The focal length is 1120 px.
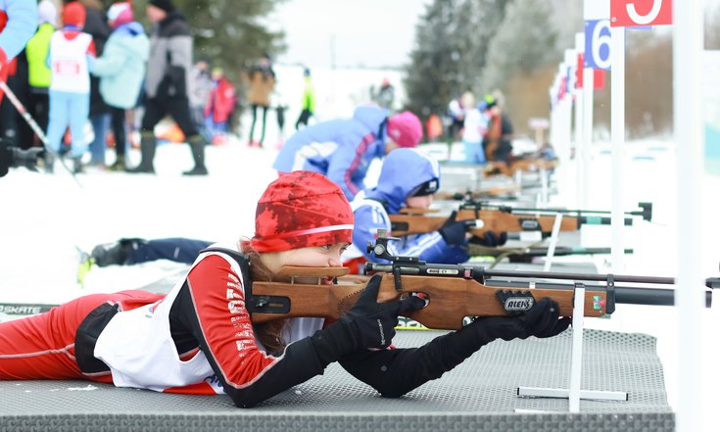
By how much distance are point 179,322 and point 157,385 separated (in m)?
0.30

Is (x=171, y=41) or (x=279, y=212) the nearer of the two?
(x=279, y=212)

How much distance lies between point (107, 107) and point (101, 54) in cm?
71

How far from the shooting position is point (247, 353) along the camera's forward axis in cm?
302

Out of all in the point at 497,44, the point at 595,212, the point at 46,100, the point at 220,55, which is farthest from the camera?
the point at 497,44

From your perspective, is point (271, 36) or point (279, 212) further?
point (271, 36)

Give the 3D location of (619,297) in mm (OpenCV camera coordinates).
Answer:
(689, 216, 2961)

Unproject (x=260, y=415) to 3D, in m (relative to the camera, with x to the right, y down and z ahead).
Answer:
(-0.26, 0.53, 2.94)

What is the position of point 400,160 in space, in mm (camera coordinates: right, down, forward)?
(213, -296, 5918)

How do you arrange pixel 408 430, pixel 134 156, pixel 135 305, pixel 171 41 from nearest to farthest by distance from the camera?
pixel 408 430, pixel 135 305, pixel 171 41, pixel 134 156

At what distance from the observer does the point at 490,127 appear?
2041cm

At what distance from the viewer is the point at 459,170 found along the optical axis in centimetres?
1955

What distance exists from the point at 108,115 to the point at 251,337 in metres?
11.2

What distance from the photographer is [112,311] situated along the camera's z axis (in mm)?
3441

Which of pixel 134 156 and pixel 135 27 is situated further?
pixel 134 156

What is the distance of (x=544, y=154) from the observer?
1680cm

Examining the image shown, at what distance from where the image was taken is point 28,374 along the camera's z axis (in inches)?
140

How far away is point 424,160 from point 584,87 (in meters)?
2.44

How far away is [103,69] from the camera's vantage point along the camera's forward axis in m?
12.7

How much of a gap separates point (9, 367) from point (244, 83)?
39.3m

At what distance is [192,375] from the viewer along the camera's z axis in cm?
331

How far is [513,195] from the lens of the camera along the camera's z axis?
12.1 meters

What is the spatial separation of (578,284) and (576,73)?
7982 mm
